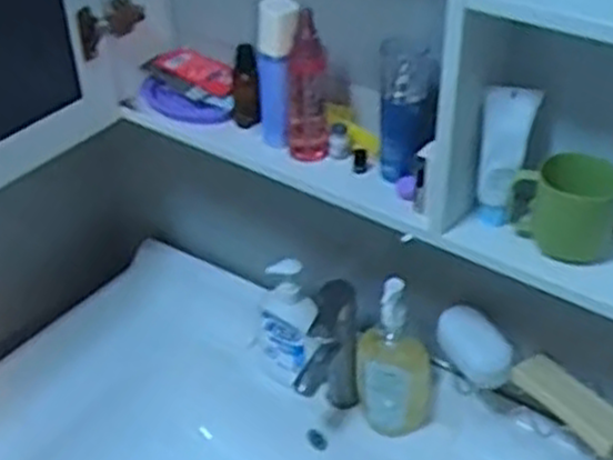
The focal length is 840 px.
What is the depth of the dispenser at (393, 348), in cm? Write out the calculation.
Edges: (386, 279), (404, 436)
True span ~ 19.4 cm
Span in pixels = sqrt((404 - 386)**2 + (436 - 279)**2) = 158 px
Distance from the camera = focal length * true span / span in pixels = 840 * 19.4 / 158 = 103.1 cm
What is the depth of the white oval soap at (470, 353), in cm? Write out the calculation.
Edges: (442, 312), (508, 381)
True span ~ 11.0 cm
Span in pixels = sqrt((508 - 442)**2 + (381 - 312)**2) = 95 px
Distance from the camera = focal length * true span / span in pixels = 840 * 11.0 / 95 = 97.3 cm
